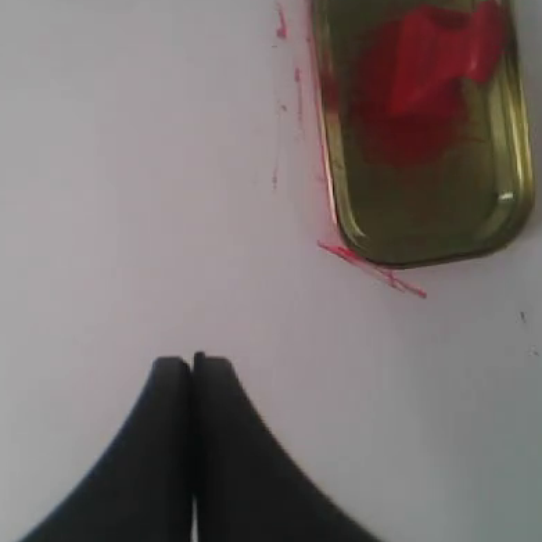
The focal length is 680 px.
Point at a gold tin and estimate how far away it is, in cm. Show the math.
Pixel: (455, 207)
Edge pixels: (321, 109), (521, 87)
Size in pixels = √((521 - 321)² + (109 - 87)²) = 201 px
True size ≈ 8.4 cm
Distance = focal length × true size / size in pixels = 680 × 8.4 / 201 = 28.4 cm
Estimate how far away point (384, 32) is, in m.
0.283
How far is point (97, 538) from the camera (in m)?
0.067
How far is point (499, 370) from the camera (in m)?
0.291
